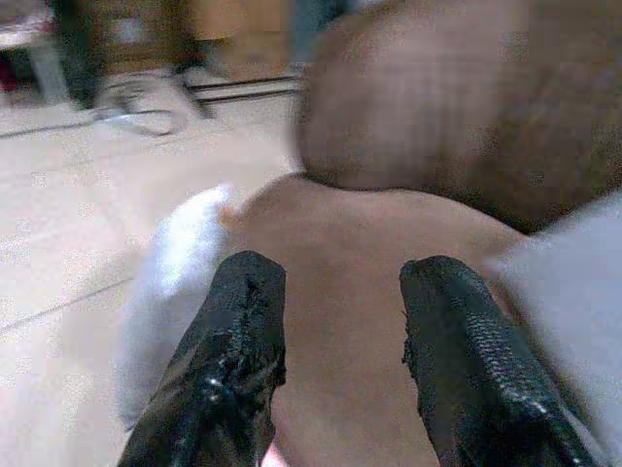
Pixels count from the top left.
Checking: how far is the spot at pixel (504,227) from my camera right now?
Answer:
0.680 m
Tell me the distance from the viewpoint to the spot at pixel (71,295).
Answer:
0.900 m
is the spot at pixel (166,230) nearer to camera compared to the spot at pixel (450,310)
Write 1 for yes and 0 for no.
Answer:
0
